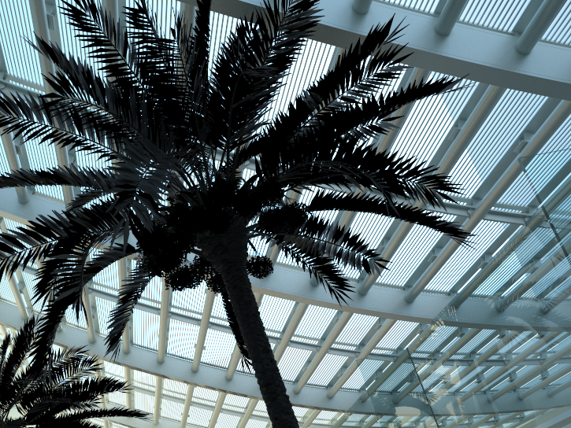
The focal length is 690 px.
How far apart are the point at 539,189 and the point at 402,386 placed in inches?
113

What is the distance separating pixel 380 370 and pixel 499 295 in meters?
1.57

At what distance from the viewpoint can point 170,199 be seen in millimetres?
9203

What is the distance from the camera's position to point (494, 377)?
4946mm

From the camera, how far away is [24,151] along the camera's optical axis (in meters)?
12.5

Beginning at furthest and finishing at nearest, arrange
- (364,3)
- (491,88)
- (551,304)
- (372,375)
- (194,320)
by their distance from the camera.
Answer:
(194,320)
(491,88)
(364,3)
(372,375)
(551,304)

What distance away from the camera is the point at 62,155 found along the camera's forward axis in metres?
11.6

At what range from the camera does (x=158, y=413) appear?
22.1m

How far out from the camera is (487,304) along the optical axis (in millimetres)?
4944

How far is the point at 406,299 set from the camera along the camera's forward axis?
44.5ft

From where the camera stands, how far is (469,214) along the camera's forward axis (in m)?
11.2

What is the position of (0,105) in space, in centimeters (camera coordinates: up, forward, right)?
(95, 637, -255)

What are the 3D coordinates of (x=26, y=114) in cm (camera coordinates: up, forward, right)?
(89, 648, -236)

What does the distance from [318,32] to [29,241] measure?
3.92 m

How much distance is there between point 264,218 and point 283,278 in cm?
661

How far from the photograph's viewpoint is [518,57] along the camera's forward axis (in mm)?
8444

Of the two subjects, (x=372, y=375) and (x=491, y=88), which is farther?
(x=491, y=88)

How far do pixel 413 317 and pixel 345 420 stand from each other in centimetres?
589

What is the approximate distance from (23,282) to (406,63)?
483 inches

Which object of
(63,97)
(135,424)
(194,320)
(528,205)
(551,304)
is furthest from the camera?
(135,424)

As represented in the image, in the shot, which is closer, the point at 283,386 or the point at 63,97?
the point at 63,97

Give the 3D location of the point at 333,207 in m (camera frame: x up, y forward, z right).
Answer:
(0.06, 7.49, 0.51)

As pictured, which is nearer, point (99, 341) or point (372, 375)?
point (372, 375)
